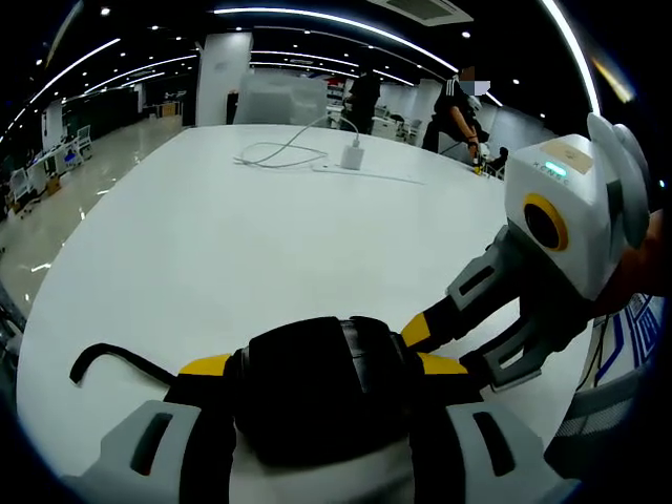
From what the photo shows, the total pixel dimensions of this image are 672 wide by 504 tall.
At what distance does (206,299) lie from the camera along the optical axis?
0.17 meters

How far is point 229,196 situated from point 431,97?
242.44 inches

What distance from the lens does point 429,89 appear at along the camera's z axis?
4.12 m

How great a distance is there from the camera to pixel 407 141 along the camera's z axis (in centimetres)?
452.6

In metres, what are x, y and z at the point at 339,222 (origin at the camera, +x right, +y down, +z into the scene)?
(0.012, -0.046, 0.297)

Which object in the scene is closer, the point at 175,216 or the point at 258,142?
the point at 175,216

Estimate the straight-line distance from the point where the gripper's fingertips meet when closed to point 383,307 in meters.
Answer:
0.10

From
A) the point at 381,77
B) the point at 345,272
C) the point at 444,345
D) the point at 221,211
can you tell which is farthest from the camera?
the point at 381,77

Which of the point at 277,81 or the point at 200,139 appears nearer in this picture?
the point at 200,139

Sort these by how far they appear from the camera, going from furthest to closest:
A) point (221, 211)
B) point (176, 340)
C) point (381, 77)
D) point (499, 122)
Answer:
point (381, 77) → point (499, 122) → point (221, 211) → point (176, 340)

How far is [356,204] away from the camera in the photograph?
1.135 ft

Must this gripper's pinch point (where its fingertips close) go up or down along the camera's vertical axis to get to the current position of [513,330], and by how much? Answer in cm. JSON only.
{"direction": "up", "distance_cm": 1.9}

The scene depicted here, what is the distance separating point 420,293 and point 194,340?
218 millimetres

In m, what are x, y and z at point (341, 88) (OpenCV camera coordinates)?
(0.271, -4.119, 4.345)

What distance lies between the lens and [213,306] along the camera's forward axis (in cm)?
16.5

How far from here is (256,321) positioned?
164 mm

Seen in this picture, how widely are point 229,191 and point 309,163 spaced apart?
0.21 metres

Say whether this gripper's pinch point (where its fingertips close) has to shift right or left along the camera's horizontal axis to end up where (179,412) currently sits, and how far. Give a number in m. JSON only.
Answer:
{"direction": "left", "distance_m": 0.057}

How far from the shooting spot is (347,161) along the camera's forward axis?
45.4cm

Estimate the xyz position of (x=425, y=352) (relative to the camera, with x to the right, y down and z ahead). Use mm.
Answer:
(63, 64, 128)

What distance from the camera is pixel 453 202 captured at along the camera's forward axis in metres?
0.48

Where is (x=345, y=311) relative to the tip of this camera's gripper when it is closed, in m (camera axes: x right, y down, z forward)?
(0.010, -0.010, 0.074)

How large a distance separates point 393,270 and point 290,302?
4.77 inches

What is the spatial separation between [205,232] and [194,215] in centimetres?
4.5

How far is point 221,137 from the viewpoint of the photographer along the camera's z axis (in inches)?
23.07

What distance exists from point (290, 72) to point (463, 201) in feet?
19.49

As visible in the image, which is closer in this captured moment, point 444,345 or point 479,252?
point 444,345
